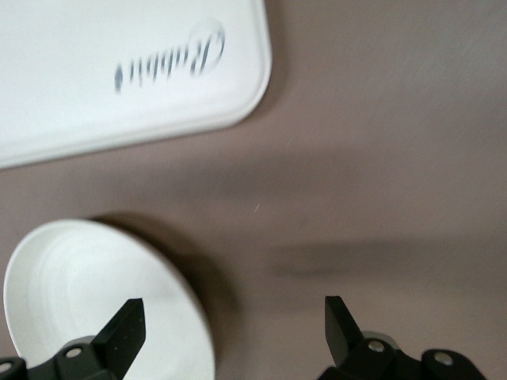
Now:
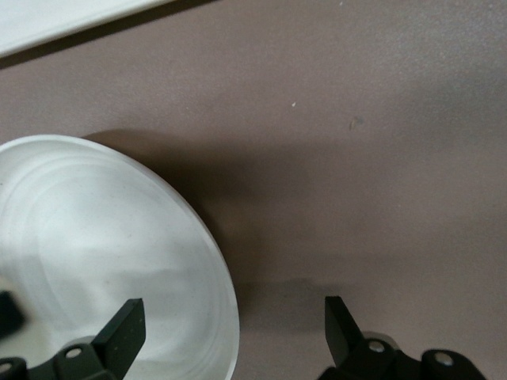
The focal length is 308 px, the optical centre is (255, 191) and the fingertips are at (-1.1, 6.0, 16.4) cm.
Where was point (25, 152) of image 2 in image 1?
[48, 234]
